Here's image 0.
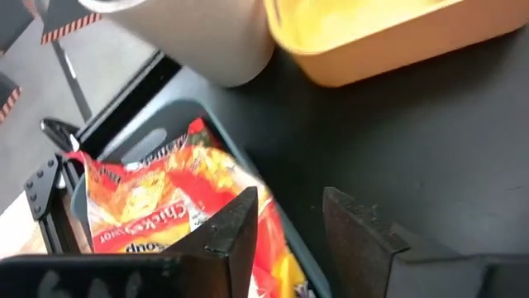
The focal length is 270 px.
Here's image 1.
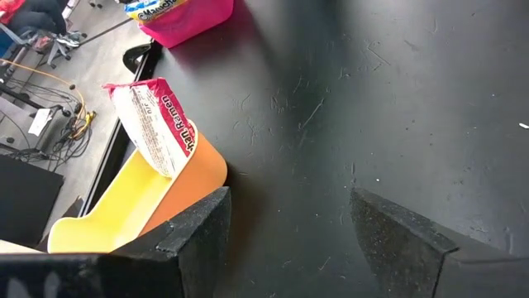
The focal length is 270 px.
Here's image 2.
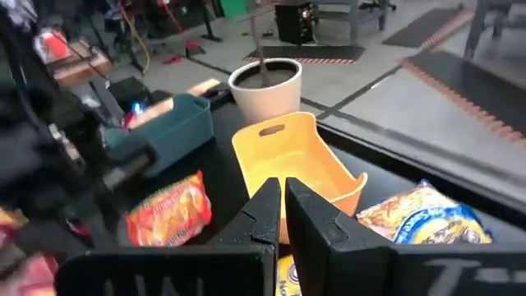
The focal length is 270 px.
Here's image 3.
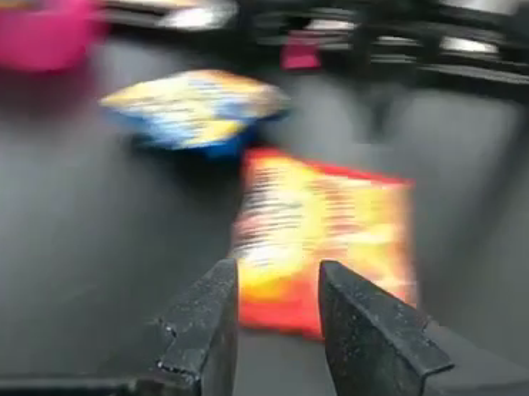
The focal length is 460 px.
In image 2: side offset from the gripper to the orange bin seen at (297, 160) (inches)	2.0 to the right
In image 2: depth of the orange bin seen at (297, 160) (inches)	18.8
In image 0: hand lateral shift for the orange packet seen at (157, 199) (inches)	3.3 to the left
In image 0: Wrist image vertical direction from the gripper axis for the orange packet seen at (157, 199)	down
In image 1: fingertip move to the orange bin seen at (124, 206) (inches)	8.2 to the left, then 5.5 down, then 8.7 forward
